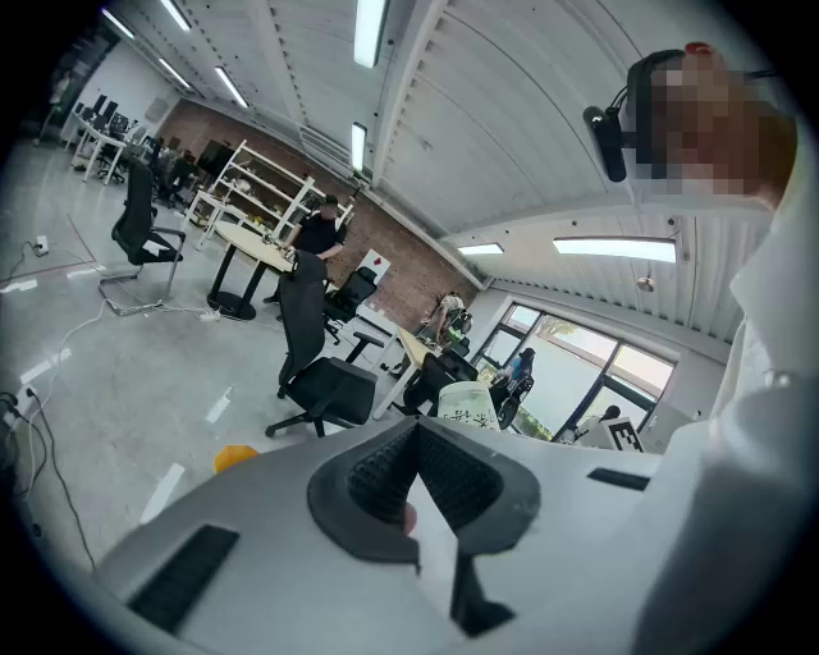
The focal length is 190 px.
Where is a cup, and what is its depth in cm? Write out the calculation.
Pixel: (466, 404)
Edges: (439, 399), (493, 407)
Span in pixels = √((493 - 439)² + (407 - 399)²) = 55 px
True span ≈ 5.2 cm
Distance from the camera = focal length × true span / span in pixels = 190 × 5.2 / 55 = 18.0 cm
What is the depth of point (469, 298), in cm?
554.6
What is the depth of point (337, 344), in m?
2.75
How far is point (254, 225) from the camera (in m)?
3.10
